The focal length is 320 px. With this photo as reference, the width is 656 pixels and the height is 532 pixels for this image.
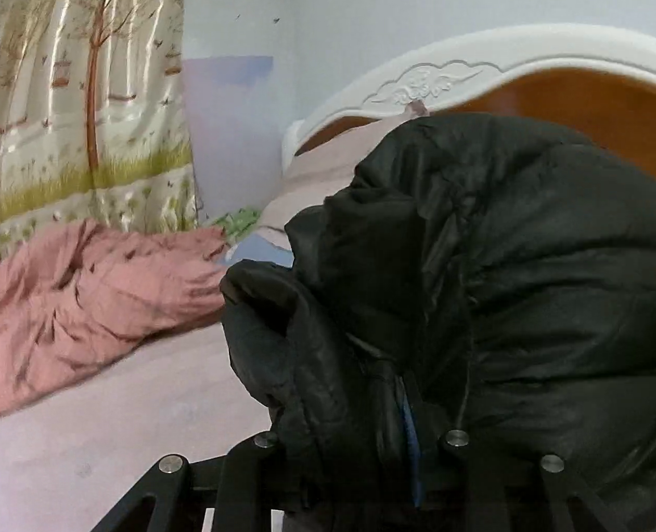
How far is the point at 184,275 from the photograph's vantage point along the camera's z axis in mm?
466

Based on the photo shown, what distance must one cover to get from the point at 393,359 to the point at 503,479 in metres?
0.06

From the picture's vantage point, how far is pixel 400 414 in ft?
0.28

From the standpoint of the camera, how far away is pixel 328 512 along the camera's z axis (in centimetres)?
7.2

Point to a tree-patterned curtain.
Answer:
(73, 106)

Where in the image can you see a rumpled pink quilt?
(63, 304)

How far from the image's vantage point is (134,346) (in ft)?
1.37

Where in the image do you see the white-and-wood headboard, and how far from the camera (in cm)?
(593,101), 35.1 cm

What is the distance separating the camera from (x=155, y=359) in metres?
0.39

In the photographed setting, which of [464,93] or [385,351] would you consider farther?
[464,93]

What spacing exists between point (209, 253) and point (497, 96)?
85.5 centimetres

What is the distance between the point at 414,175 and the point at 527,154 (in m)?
0.06

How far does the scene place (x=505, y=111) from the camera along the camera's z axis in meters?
0.51

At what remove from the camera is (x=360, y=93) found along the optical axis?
876 mm

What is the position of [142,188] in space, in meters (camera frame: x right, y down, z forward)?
(-0.660, -0.286, 0.975)

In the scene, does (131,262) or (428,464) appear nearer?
(428,464)

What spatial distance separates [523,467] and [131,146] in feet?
4.06

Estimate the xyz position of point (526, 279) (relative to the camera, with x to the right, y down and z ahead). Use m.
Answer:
(0.084, 0.004, 0.117)

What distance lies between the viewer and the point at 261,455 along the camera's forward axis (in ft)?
0.22

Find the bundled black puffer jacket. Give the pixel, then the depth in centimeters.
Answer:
[515, 288], 11.8 centimeters

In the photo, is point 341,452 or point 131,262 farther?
point 131,262
